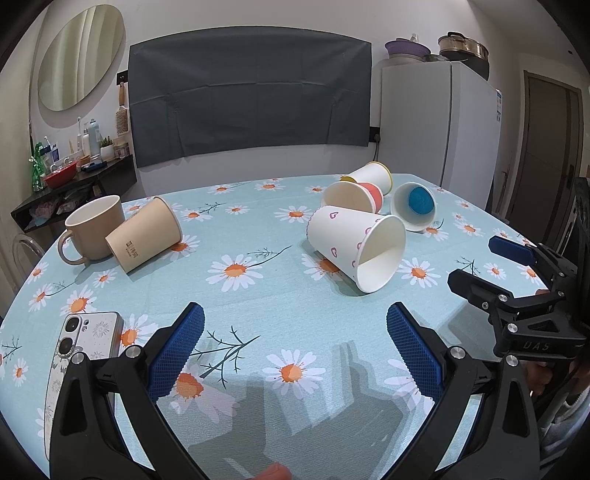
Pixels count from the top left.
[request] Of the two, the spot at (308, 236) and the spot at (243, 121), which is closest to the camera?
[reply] The spot at (308, 236).
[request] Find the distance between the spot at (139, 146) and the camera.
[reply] Approximately 773 millimeters.
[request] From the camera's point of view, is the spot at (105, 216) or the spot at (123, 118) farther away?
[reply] The spot at (123, 118).
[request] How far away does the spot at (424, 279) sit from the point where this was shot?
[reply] Approximately 223 millimeters.
